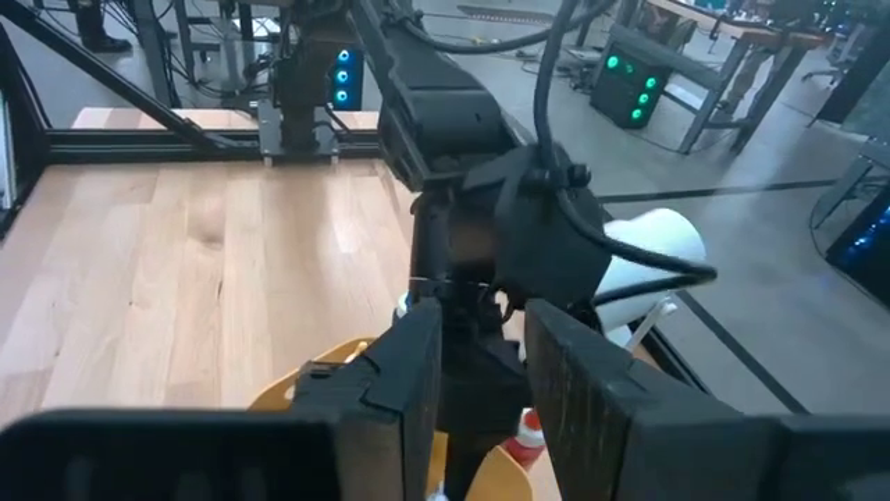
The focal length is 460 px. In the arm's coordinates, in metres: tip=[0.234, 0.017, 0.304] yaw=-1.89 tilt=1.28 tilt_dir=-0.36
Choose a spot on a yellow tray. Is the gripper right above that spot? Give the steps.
Yellow tray: at (502, 479)
Going straight down, the gripper lands: below the image
Gap right in the image ~ 0.064 m
Gap up in the image ~ 0.083 m
Image right, in the arm's axes = (cos(yaw), sin(yaw)) = (cos(-1.89), sin(-1.89)) = (-0.314, -0.949)
Image up, in the arm's axes = (-sin(yaw), cos(yaw)) = (0.949, -0.314)
Move = gap right * image right + gap up * image up = 0.064 * (-0.314, -0.949) + 0.083 * (0.949, -0.314) = (0.059, -0.087) m
Goal = tip + move = (0.234, 0.017) + (0.059, -0.087) = (0.293, -0.070) m
Length of the move = sqrt(0.059**2 + (-0.087)**2) = 0.105 m
Lined up (within 0.02 m)? 0.105 >= 0.02, so no
